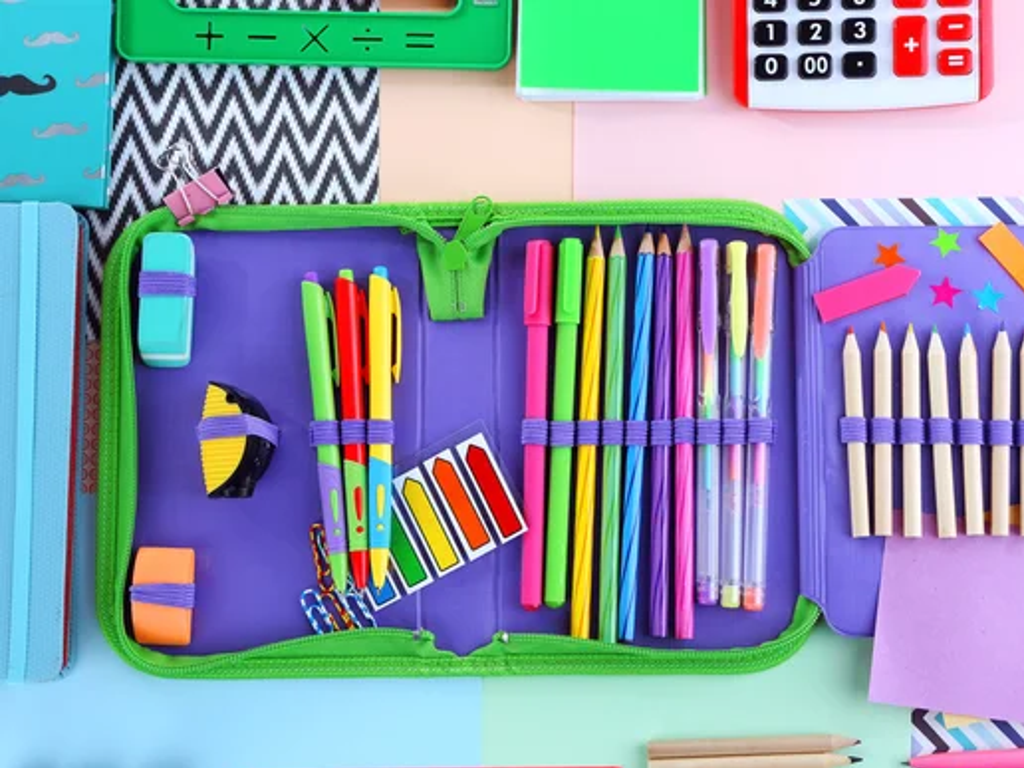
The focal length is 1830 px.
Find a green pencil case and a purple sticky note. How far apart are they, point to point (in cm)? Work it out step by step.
Green pencil case: pixel (425, 413), depth ~ 75.2 cm
Purple sticky note: pixel (977, 628), depth ~ 74.1 cm
Offset in the image plane ~ 24.0 cm
Depth offset = 75.2 - 74.1 = 1.1 cm
Straight-line distance = sqrt(offset in the image plane**2 + depth offset**2) = sqrt(24.0**2 + 1.1**2) = 24.0 cm
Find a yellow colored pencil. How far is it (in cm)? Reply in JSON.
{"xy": [588, 451], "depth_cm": 73.8}
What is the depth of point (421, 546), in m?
0.741
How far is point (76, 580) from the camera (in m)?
0.753
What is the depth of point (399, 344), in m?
0.747
